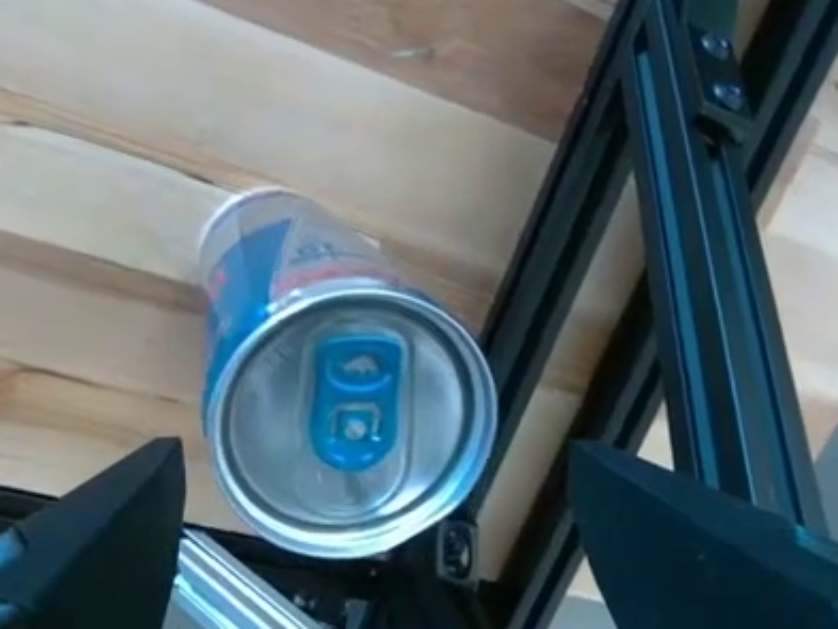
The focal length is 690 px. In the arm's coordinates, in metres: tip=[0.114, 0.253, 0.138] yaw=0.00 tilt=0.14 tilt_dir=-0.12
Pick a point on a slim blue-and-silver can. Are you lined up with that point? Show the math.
Slim blue-and-silver can: pixel (350, 389)
Spot straight below the gripper: (374, 418)
Error right in the picture ≈ -0.004 m
Error up in the picture ≈ 0.006 m
Picture right, in the arm's axes = (cos(yaw), sin(yaw)) = (cos(0.00), sin(0.00)) = (1.000, 0.000)
Picture up, in the arm's axes = (-sin(yaw), cos(yaw)) = (0.000, 1.000)
Move = error right × picture right + error up × picture up = -0.004 × (1.000, 0.000) + 0.006 × (0.000, 1.000) = (-0.004, 0.006) m
New position = tip + move = (0.114, 0.253) + (-0.004, 0.006) = (0.110, 0.259) m
Length of the move = √((-0.004)² + 0.006²) = 0.007 m
Lined up (within 0.02 m)? 0.007 < 0.02, so yes
